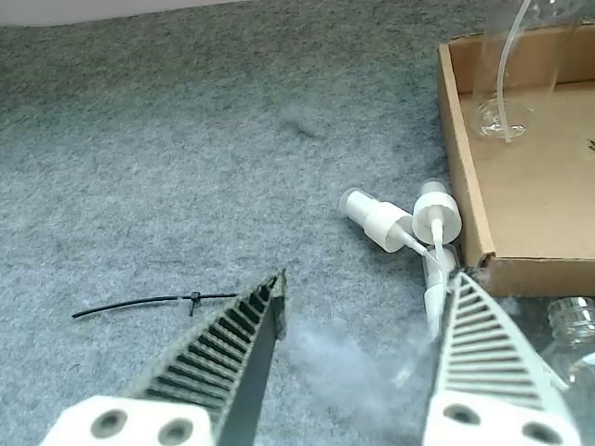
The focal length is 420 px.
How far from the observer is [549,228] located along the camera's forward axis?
22.1cm

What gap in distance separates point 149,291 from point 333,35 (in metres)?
0.254

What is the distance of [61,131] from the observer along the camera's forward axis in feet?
1.164

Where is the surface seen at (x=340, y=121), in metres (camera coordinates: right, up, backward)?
(0.031, 0.072, -0.298)

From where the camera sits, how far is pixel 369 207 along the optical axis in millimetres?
229

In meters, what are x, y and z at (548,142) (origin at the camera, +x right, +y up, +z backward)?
(0.150, 0.047, -0.251)

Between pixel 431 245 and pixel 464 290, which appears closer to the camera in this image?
pixel 464 290

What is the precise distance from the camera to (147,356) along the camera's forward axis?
227 millimetres

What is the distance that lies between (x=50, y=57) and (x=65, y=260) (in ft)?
0.865

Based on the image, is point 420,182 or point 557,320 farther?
point 420,182

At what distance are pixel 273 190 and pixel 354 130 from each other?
72 millimetres

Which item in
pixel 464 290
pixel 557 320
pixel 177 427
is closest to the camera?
pixel 177 427

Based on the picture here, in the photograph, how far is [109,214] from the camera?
29.1 centimetres

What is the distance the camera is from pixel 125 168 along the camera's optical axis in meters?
0.314

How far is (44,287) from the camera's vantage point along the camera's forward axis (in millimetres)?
267

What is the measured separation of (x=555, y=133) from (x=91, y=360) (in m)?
0.299

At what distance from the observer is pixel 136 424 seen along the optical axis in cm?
7.4
